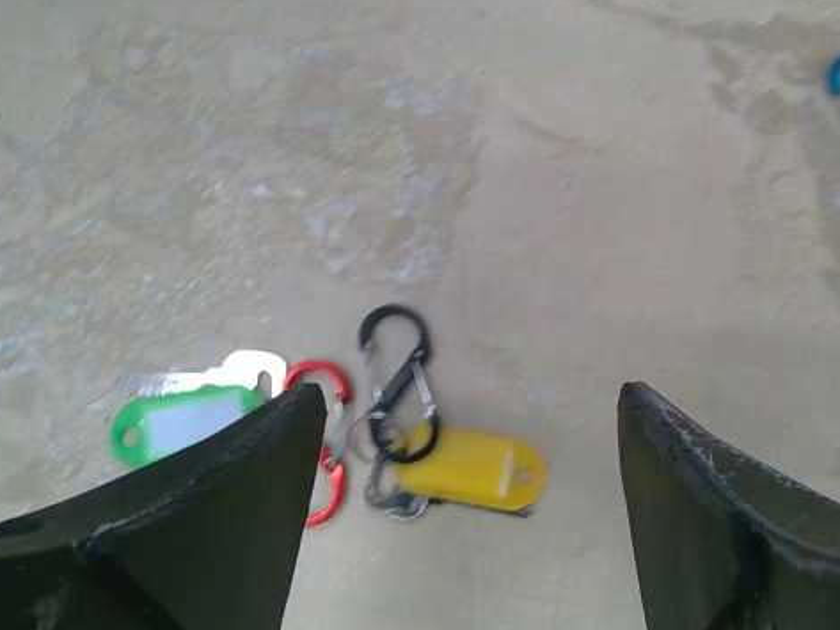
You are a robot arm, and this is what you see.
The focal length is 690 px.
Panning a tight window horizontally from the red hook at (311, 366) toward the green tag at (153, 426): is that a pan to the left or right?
left
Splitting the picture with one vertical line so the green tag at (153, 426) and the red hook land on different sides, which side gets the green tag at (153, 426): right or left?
left
